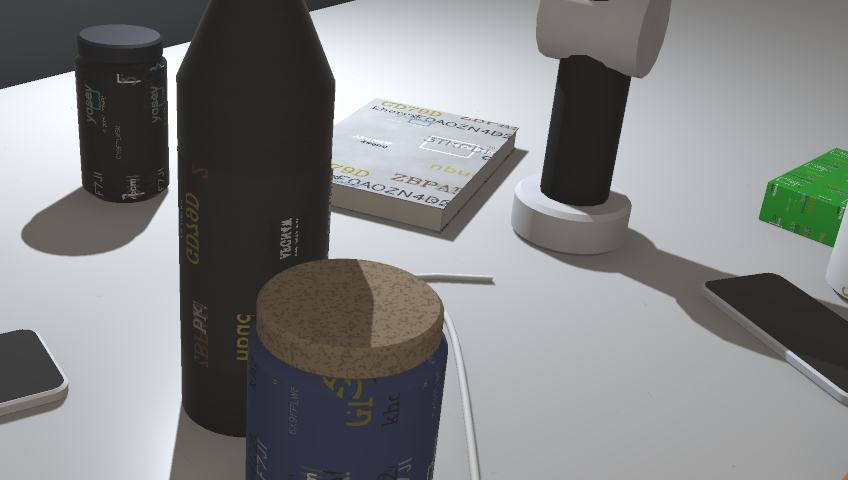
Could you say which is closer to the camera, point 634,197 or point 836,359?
point 836,359

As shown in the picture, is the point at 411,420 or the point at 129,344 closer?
the point at 411,420

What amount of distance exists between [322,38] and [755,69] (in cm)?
57.5

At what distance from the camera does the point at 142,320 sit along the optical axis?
2.037 ft

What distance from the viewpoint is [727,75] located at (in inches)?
50.41

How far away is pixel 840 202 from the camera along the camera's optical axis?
0.814 m

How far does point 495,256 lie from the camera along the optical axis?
74.7cm

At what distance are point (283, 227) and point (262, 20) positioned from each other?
0.098 meters

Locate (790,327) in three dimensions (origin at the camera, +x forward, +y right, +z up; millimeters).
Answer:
(673, 249, -59)

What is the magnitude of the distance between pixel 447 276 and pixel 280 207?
0.250 metres

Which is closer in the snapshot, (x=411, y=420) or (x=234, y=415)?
(x=411, y=420)

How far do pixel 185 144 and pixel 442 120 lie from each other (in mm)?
505

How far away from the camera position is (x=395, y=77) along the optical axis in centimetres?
113.7

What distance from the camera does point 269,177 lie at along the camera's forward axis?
46.3 centimetres

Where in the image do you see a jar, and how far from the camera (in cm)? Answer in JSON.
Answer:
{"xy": [122, 112], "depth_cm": 73.3}

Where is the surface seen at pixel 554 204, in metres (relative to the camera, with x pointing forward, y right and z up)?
(0.758, 0.100, 0.027)

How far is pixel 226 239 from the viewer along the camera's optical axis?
0.475 meters

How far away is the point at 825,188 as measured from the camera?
84.0 cm
